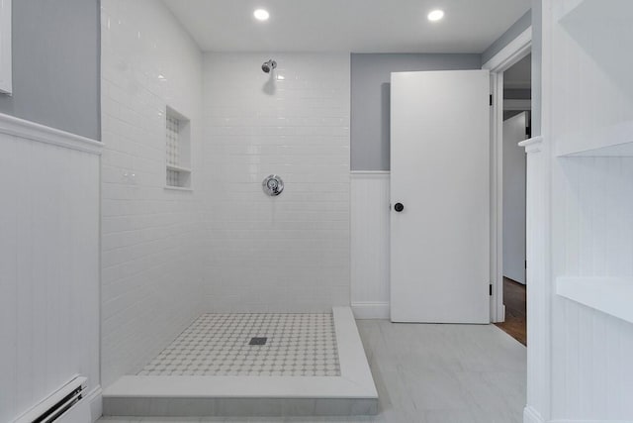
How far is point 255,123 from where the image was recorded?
311cm

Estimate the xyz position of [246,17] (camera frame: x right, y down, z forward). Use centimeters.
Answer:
(-50, -139, 252)

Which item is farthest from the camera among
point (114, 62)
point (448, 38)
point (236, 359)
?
point (448, 38)

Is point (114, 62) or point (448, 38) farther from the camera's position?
point (448, 38)

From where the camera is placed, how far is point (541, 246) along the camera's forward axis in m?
1.41

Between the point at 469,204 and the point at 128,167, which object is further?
the point at 469,204

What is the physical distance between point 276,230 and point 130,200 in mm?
1398

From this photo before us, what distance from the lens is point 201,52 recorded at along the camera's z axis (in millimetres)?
3074

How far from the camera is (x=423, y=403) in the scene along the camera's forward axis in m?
1.79

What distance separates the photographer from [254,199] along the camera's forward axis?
10.3 feet

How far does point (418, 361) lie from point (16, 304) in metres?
2.11

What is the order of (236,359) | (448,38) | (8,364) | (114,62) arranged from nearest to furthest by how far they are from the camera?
1. (8,364)
2. (114,62)
3. (236,359)
4. (448,38)

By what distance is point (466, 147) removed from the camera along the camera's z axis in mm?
2926

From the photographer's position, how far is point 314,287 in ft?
10.3

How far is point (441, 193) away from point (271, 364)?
191cm

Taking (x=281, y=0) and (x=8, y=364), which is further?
(x=281, y=0)

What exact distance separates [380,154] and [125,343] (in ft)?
7.82

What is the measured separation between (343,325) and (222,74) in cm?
236

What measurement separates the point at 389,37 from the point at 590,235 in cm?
214

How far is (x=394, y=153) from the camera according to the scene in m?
2.99

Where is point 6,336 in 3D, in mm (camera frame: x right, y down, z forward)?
(-1042, 419, 1178)

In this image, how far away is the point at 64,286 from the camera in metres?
1.45

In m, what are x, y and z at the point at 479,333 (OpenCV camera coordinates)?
(1.28, 0.96, 2.76)
